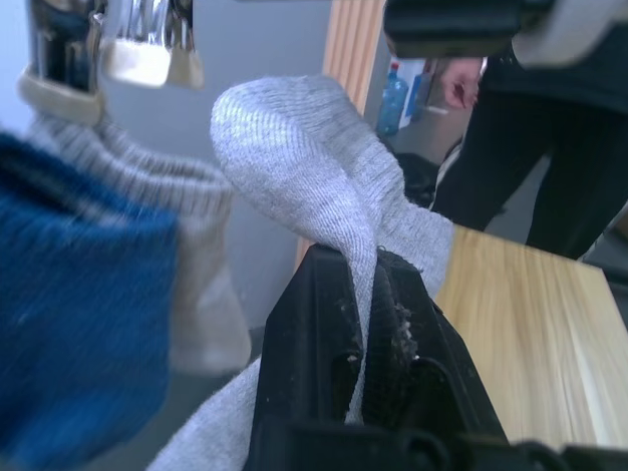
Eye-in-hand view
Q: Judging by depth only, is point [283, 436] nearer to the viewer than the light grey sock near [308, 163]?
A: yes
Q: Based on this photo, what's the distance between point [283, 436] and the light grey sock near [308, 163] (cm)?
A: Looks like 5.9 cm.
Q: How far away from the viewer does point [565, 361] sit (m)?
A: About 0.334 m from the camera.
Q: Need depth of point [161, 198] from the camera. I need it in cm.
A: It's roughly 13.1 cm from the lens.
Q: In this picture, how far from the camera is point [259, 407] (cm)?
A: Roughly 5.8 cm.
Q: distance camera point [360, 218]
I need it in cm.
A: Roughly 8.6 cm.
